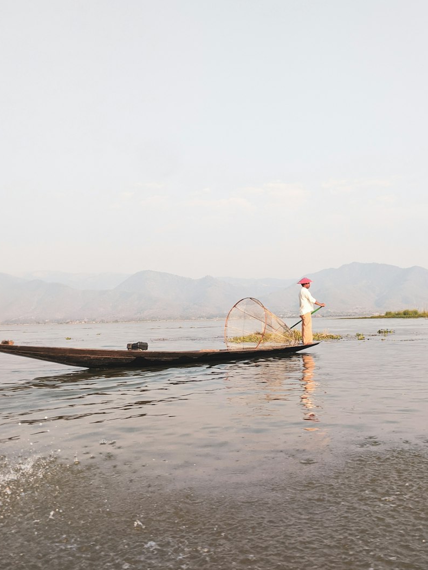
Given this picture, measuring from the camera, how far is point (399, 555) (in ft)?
12.8

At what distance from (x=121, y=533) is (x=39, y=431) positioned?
5.33 metres

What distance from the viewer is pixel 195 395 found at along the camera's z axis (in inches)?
507

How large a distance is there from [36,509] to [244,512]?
7.60ft

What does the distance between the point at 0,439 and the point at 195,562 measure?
614cm

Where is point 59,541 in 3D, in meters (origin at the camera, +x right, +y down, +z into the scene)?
(-1.43, 2.40, 4.53)

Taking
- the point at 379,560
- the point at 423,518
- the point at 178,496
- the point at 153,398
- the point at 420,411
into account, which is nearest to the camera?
the point at 379,560

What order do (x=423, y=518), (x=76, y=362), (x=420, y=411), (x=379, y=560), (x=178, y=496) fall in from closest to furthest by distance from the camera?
(x=379, y=560), (x=423, y=518), (x=178, y=496), (x=420, y=411), (x=76, y=362)

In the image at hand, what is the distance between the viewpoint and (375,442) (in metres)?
7.48

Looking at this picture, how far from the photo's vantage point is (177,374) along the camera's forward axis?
56.7 ft

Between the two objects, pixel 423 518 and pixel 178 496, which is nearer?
pixel 423 518

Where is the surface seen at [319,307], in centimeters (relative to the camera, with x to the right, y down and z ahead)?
(521, 117, 2340)

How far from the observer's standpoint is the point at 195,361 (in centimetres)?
1872

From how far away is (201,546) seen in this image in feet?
13.9

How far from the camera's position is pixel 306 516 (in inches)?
187

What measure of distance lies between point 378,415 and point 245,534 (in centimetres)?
596

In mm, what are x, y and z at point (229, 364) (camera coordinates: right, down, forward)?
(646, 3311, 19630)

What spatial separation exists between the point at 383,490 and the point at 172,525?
8.03ft

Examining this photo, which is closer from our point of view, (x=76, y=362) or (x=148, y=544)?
(x=148, y=544)

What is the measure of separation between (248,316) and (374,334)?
73.5ft

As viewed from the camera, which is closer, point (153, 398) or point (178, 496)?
point (178, 496)

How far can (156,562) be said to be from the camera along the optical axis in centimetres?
400

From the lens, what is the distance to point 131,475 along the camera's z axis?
20.9 feet
